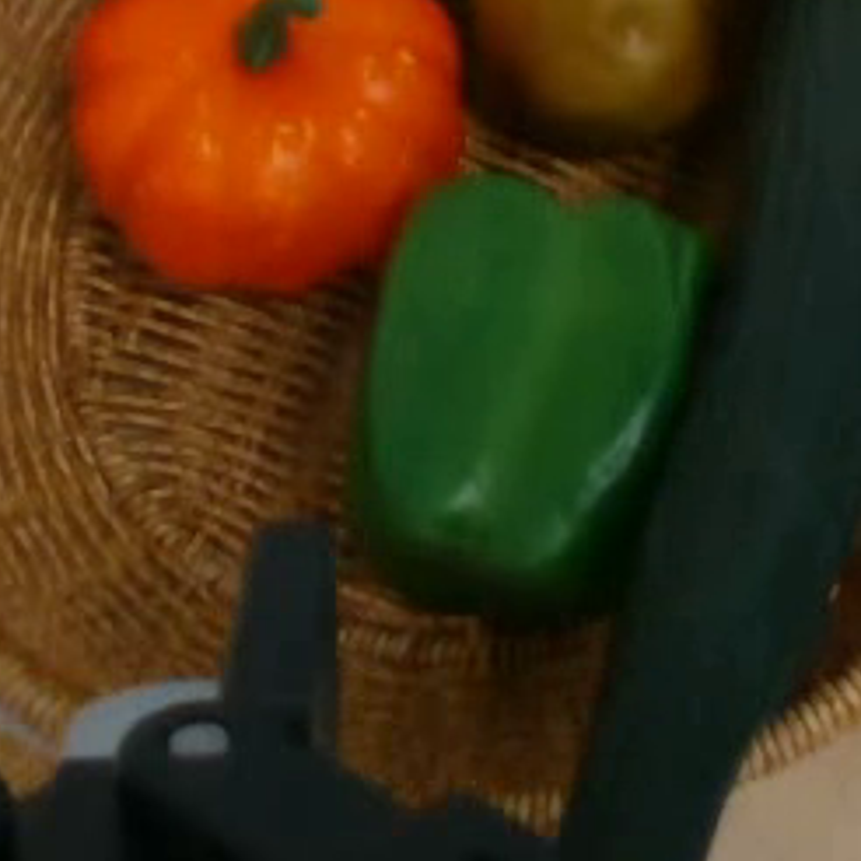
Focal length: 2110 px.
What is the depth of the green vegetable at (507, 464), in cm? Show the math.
Real span: about 7.8 cm
Endpoints: (478, 611), (560, 203)
Span in the image = sqrt((560 - 478)^2 + (611 - 203)^2) = 416 px
Distance = focal length * real span / span in the image = 2110 * 7.8 / 416 = 39.6 cm
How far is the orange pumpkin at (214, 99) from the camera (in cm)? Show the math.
Real span: about 7.9 cm
Endpoints: (71, 99), (460, 99)
Span in the image = 460 - 71 = 389 px
Distance = focal length * real span / span in the image = 2110 * 7.9 / 389 = 42.9 cm
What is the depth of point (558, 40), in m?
0.437
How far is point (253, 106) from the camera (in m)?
0.421
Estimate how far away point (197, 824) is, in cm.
12.6
